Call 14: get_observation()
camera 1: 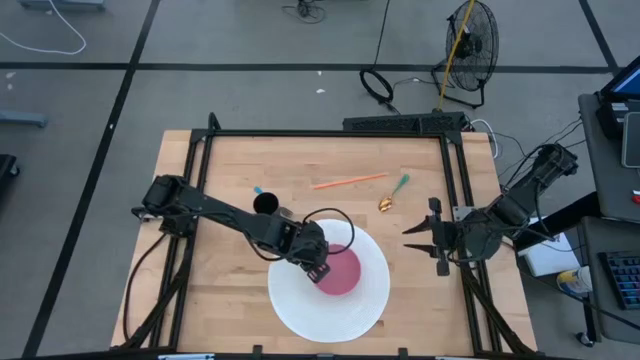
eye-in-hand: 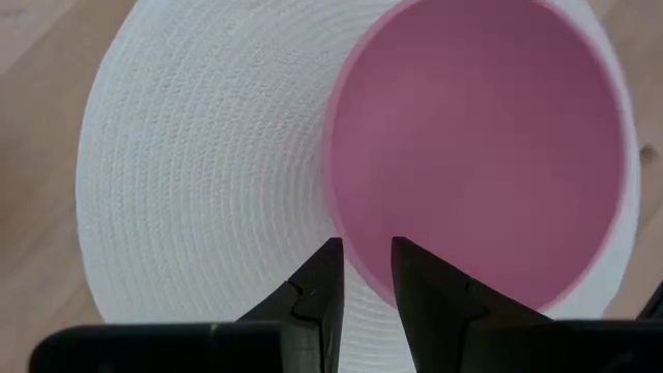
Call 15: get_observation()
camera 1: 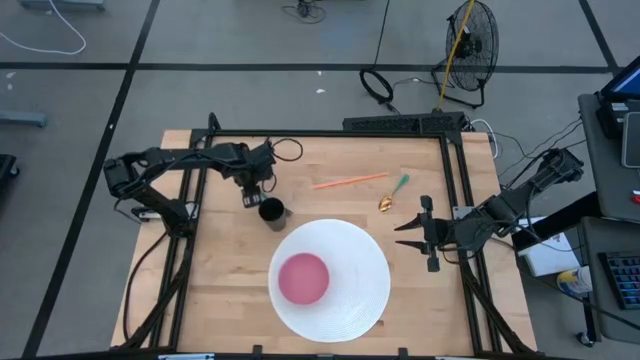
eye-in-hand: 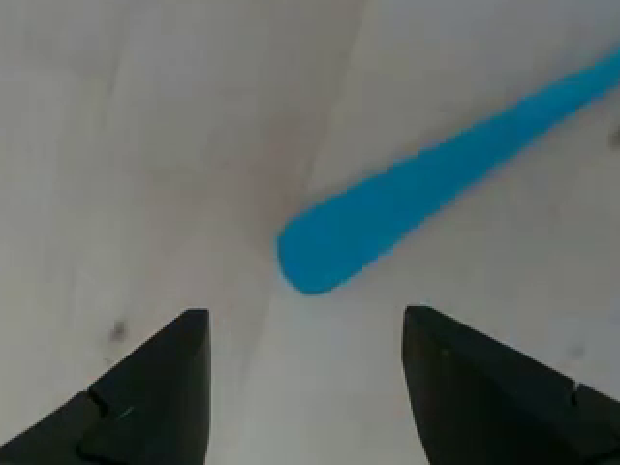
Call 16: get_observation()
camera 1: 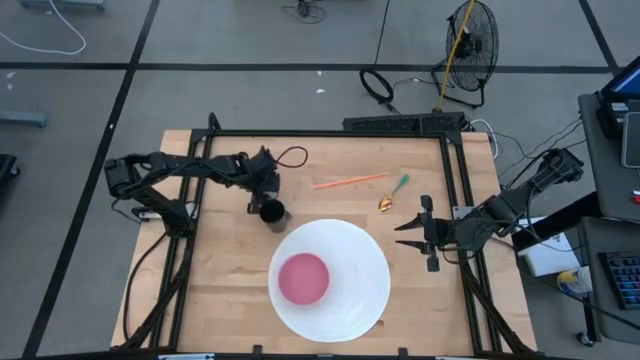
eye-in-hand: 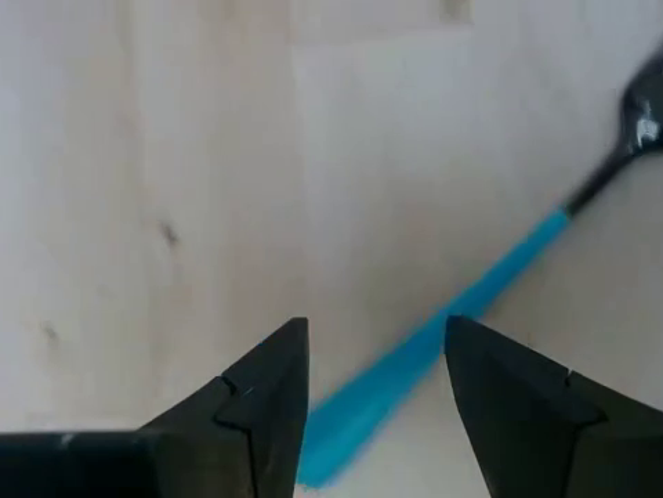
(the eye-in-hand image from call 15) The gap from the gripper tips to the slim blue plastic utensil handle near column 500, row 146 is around 56 mm.
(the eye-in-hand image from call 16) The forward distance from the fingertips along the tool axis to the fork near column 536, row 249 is 9 mm.
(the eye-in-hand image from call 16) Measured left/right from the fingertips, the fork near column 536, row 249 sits 41 mm right.
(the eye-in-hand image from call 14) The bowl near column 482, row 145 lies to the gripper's right.
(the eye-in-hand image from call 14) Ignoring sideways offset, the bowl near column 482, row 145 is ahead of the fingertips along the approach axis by 83 mm.
